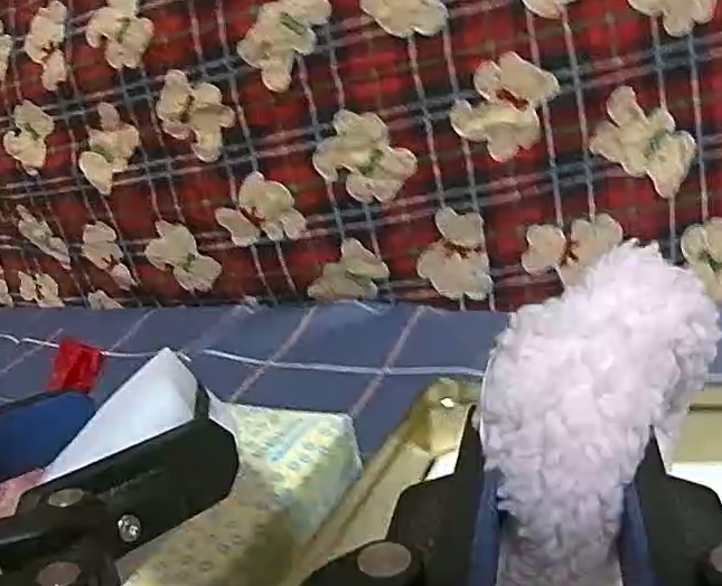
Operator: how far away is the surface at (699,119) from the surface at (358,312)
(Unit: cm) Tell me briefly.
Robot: Around 29.3 centimeters.
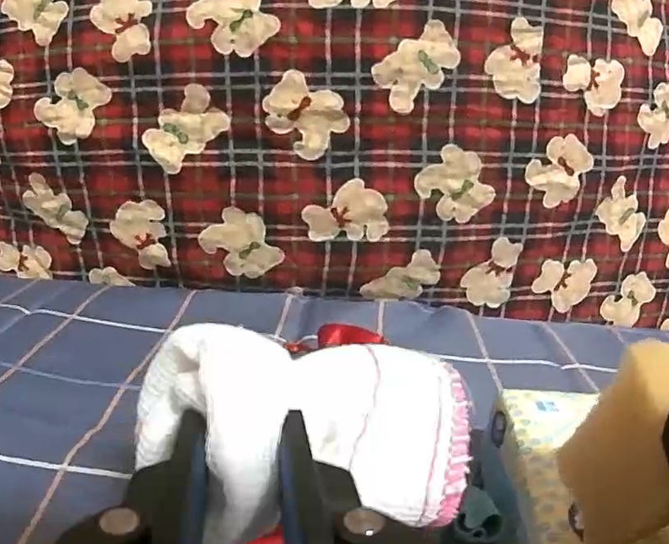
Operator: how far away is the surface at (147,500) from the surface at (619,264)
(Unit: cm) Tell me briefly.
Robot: Around 54.4 centimeters.
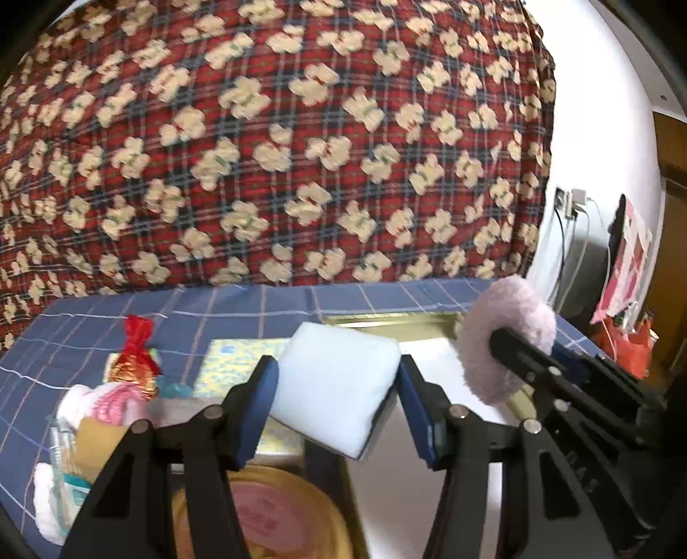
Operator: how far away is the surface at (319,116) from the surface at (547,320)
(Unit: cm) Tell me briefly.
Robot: Around 40.9 centimeters.
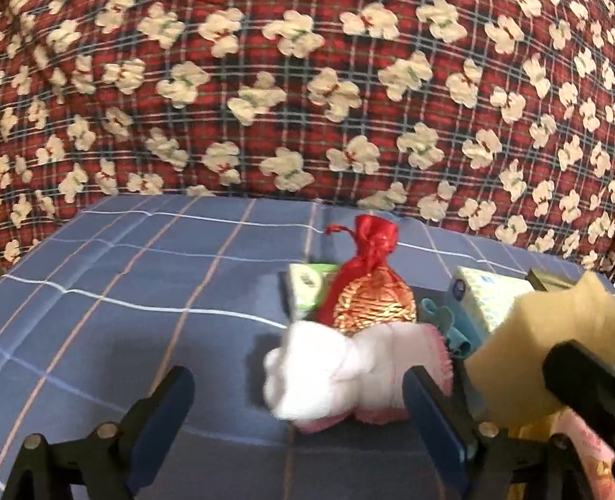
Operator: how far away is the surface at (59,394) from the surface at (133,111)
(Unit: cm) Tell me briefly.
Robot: Around 40.0 centimeters.
